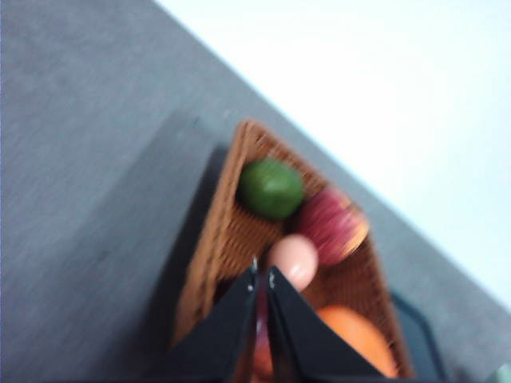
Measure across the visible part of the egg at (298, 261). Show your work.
Physical size ≈ 4.1 cm
Edge pixels: (276, 242), (314, 275)
Apparent size = sqrt((314 - 276)^2 + (275 - 242)^2) = 50 px
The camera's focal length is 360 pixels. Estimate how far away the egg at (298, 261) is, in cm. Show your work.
Depth = focal length * physical size / apparent size = 360 * 4.1 / 50 = 29.5 cm
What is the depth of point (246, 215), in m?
0.354
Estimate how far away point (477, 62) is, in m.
0.660
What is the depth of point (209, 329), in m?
0.086
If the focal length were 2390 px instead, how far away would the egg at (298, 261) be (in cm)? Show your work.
Depth = focal length * physical size / apparent size = 2390 * 4.1 / 50 = 196.0 cm
